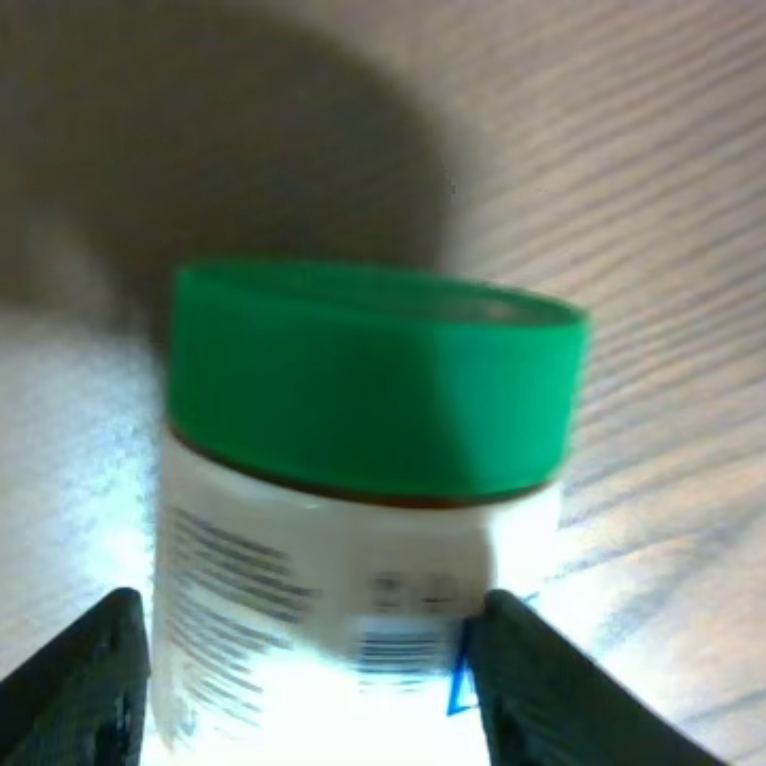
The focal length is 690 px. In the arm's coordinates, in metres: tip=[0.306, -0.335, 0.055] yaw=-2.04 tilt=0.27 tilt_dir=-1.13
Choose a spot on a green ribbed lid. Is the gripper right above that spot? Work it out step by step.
Green ribbed lid: pixel (375, 381)
Going straight down, the gripper lands at: (297, 628)
Gap right in the picture ≈ 0.008 m
Gap up in the picture ≈ 0.037 m
Picture right, in the arm's axes = (cos(yaw), sin(yaw)) = (cos(-2.04), sin(-2.04)) = (-0.452, -0.892)
Picture up, in the arm's axes = (-sin(yaw), cos(yaw)) = (0.892, -0.452)
Move = gap right · picture right + gap up · picture up = 0.008 · (-0.452, -0.892) + 0.037 · (0.892, -0.452) = (0.029, -0.024) m
Goal = tip + move = (0.306, -0.335) + (0.029, -0.024) = (0.335, -0.359) m
Length of the move = √(0.029² + (-0.024)²) = 0.038 m
Lined up (within 0.02 m)? 0.038 ≥ 0.02, so no
